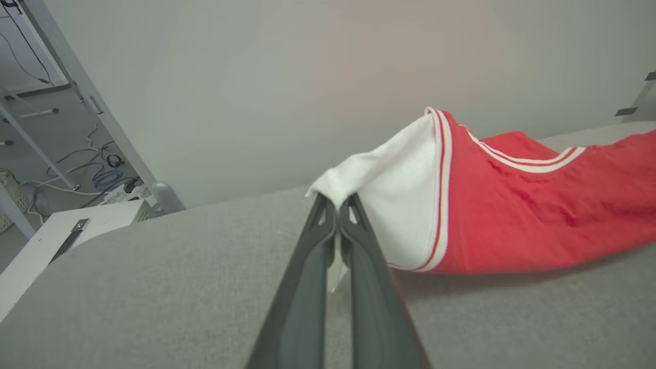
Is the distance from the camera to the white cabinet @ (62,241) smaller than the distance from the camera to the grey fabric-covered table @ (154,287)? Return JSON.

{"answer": false}

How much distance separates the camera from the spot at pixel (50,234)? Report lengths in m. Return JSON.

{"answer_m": 0.568}

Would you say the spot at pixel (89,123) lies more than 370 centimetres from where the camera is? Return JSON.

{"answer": false}

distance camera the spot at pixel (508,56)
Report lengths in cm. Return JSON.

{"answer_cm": 46.2}

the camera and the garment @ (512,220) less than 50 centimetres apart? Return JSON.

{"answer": true}

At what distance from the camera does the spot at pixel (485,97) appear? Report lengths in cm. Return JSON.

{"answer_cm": 51.6}

